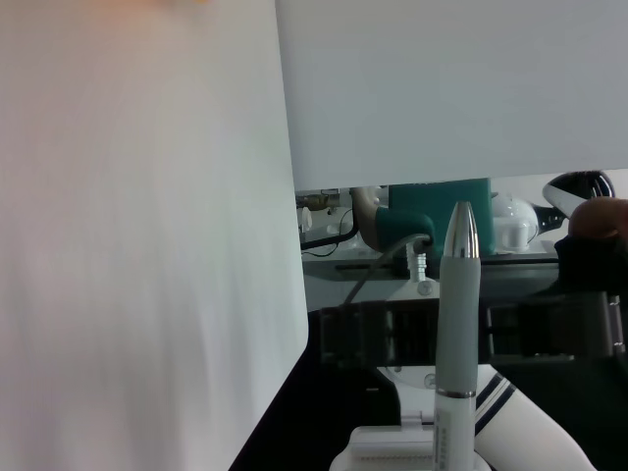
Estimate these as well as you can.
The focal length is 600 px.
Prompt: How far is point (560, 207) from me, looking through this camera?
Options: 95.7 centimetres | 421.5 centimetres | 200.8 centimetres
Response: 200.8 centimetres

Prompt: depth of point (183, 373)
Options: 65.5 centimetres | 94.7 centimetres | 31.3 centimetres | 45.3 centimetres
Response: 45.3 centimetres

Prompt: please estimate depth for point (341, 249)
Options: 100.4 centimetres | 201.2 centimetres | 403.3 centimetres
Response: 201.2 centimetres

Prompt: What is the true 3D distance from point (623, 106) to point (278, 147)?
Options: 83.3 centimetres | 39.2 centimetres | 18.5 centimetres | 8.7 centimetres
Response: 39.2 centimetres

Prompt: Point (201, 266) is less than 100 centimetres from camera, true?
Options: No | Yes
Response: Yes

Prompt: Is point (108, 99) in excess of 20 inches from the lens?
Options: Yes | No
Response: No

